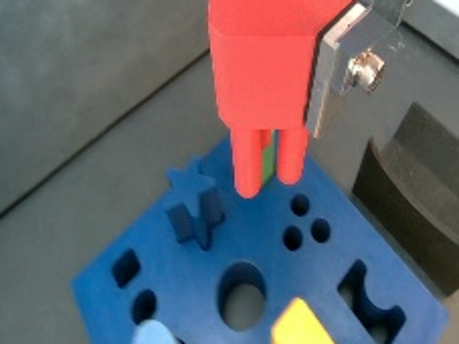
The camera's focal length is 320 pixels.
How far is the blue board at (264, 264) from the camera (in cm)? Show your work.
Actual span ≈ 27.6 cm
Edges: (92, 264), (405, 264)
Span in the image = 405 − 92 = 313 px
Distance = focal length × actual span ÷ span in the image = 320 × 27.6 ÷ 313 = 28.2 cm
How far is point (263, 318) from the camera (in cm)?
25.6
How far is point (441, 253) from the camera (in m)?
0.29
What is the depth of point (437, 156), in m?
0.35
